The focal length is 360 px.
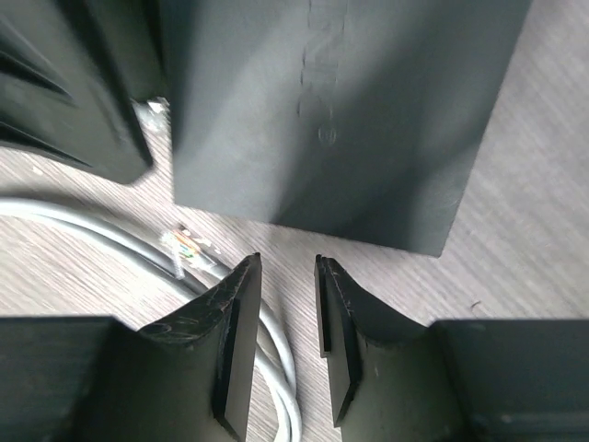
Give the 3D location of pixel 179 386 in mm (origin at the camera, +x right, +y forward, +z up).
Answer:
(-18, 55, -26)

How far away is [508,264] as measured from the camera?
0.481 feet

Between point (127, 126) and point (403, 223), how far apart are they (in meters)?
0.09

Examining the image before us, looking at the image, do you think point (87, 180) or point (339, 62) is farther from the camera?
point (87, 180)

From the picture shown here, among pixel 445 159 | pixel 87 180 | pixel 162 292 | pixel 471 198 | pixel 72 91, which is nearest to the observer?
pixel 72 91

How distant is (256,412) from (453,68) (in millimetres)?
219

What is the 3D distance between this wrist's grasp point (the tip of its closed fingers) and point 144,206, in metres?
0.08

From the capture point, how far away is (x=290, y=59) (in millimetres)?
106

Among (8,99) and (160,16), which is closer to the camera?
(8,99)

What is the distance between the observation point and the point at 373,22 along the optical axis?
0.10 meters

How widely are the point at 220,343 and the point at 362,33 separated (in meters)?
0.09

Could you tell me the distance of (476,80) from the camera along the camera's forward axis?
0.317ft

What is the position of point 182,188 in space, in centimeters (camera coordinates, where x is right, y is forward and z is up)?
(-4.2, 13.5, 1.2)

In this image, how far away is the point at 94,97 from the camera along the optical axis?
0.289ft

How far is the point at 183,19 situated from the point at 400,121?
71 millimetres

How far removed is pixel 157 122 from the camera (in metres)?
0.15

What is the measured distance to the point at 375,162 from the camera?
114mm

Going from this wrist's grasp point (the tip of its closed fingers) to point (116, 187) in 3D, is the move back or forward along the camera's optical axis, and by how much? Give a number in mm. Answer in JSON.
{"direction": "forward", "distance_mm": 22}

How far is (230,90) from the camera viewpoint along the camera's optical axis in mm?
113

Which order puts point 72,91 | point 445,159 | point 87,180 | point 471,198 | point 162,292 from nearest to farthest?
point 72,91
point 445,159
point 471,198
point 87,180
point 162,292

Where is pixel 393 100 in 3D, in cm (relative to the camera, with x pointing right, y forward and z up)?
(2.8, 10.5, 3.5)

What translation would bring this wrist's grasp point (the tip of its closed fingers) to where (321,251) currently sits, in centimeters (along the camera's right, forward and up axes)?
(1.4, 1.4, 0.4)

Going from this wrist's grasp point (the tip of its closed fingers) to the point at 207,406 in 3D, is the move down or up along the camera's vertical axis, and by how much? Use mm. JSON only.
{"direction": "down", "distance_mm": 17}

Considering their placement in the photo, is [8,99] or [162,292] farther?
[162,292]

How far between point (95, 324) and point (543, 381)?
0.135 feet

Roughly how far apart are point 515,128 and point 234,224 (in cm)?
11.8

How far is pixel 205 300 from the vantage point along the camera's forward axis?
0.09 m
